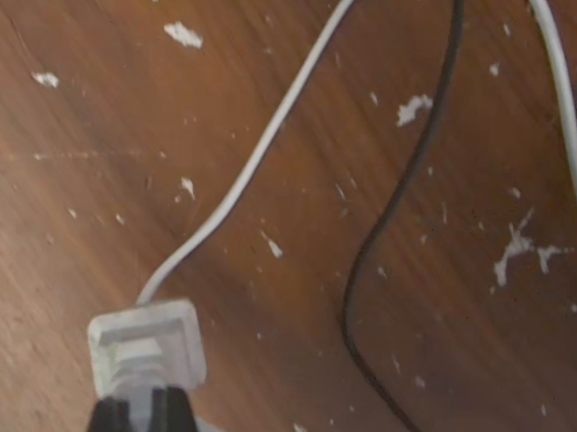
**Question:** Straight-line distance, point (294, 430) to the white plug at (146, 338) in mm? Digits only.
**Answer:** 106

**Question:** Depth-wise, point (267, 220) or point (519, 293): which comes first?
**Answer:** point (267, 220)

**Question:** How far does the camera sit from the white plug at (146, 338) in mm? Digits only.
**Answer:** 111

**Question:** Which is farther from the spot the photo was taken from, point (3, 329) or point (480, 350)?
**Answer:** point (480, 350)

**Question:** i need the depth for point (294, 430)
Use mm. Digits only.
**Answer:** 205

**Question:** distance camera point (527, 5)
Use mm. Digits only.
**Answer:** 220

